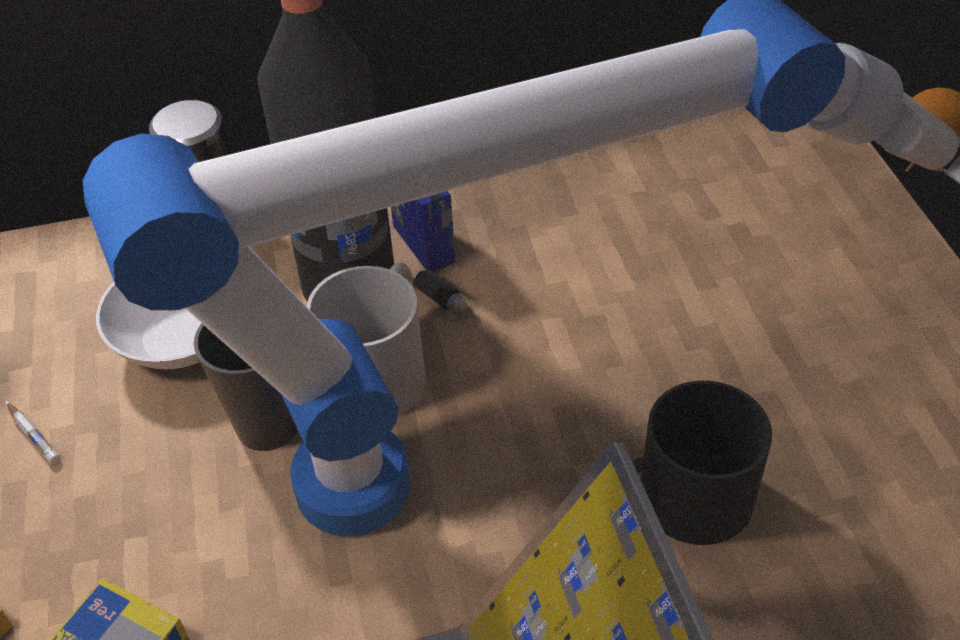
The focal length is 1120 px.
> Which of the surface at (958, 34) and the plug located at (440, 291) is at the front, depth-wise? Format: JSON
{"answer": "plug located at (440, 291)"}
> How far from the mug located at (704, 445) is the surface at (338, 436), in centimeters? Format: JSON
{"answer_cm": 30.2}
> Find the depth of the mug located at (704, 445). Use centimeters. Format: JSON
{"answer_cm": 89.5}
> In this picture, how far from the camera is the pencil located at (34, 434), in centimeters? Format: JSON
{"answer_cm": 92.7}
